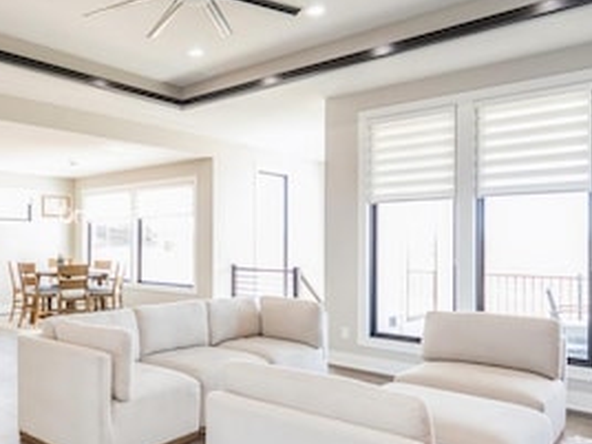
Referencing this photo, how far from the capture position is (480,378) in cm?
404

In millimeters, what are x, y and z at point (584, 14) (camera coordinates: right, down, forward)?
(1887, -1466, 4522)

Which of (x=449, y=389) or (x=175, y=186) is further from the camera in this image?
(x=175, y=186)

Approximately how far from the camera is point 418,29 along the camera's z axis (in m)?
4.91

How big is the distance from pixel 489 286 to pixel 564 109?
164cm

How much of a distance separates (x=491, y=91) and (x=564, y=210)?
3.84ft

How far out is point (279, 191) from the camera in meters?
10.1

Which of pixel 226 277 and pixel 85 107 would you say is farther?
pixel 226 277

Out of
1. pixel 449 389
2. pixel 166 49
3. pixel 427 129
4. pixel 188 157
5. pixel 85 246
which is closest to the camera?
pixel 449 389

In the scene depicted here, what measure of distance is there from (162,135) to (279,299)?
3.03 meters

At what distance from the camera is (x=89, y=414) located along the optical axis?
311 cm

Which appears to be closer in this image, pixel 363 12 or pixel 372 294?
pixel 363 12

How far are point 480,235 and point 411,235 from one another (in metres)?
0.74

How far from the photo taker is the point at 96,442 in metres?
3.09

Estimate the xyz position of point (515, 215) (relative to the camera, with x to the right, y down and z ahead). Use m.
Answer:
(1.80, -0.09, 5.70)

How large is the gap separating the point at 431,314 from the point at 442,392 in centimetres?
107

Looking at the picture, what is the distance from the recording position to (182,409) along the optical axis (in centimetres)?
367

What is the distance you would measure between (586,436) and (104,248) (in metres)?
7.94

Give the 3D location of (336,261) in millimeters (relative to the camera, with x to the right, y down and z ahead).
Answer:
(339, 404, 6408)

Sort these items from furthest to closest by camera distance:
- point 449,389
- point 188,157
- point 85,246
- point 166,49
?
point 85,246 > point 188,157 > point 166,49 > point 449,389

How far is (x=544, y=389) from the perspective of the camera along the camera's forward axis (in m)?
3.98

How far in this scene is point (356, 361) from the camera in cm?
631

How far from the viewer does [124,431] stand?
3206 millimetres
